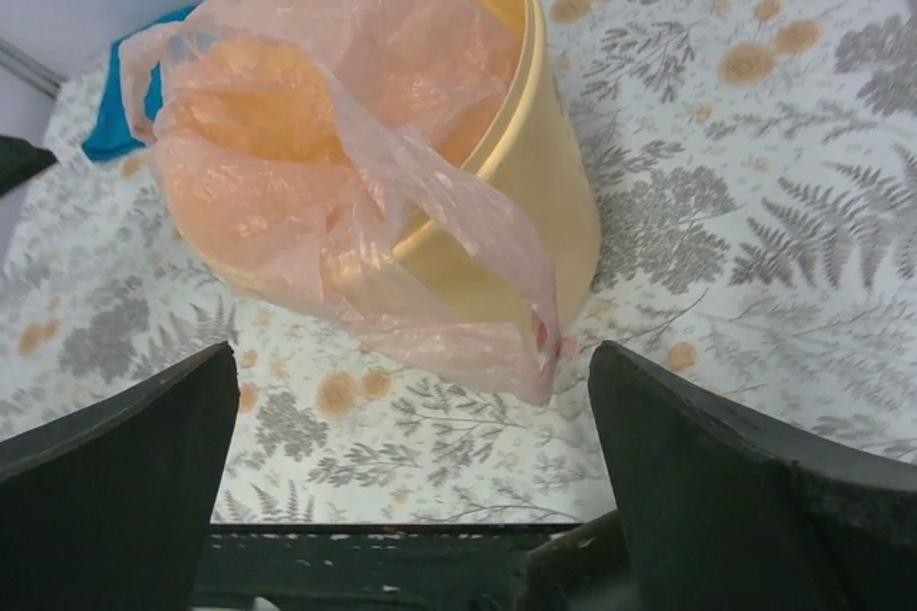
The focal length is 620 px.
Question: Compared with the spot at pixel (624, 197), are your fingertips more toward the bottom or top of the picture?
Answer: bottom

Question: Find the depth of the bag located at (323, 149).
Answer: 43.6 cm

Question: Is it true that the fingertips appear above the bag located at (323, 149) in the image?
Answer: no

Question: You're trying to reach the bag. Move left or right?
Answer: left

